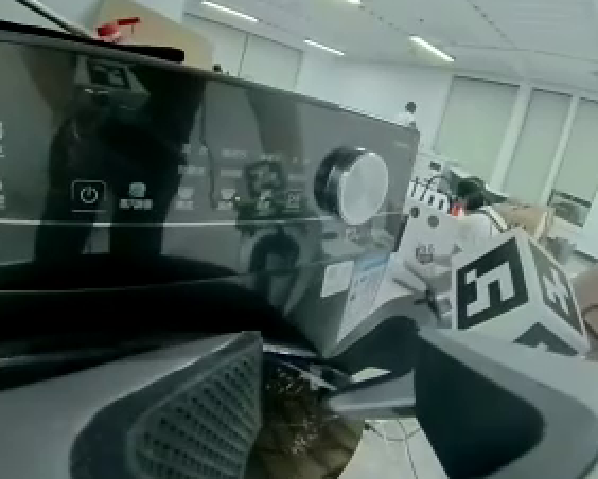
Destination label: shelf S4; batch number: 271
1. Quick check: how far is the point at (556,155) from the point at (128,5)? Give it in centimetres. Return JSON.
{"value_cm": 555.0}
2. Distance from camera to the point at (94,185): does it exceed 30 centimeters? Return JSON.
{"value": false}
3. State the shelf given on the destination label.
The destination label gives shelf S4.
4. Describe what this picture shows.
A gripper's dark jaws are in front of a glossy black appliance panel, with a black-and-white patterned cube to the right in a bright room with ceiling lights.
5. Which is nearest the camera out of the point at (128,5) and the control panel seen at (83,176)? Return JSON.
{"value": "control panel seen at (83,176)"}
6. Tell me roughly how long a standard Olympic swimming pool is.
A standard Olympic swimming pool is 50 metres long.
7. If I'm looking through this camera, how far away is the point at (512,153)? Give it in centimetres. Return JSON.
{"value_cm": 431.8}
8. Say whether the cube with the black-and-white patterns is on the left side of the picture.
No, the patterned cube is on the right side.
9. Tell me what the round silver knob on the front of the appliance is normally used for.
Selecting a setting or program
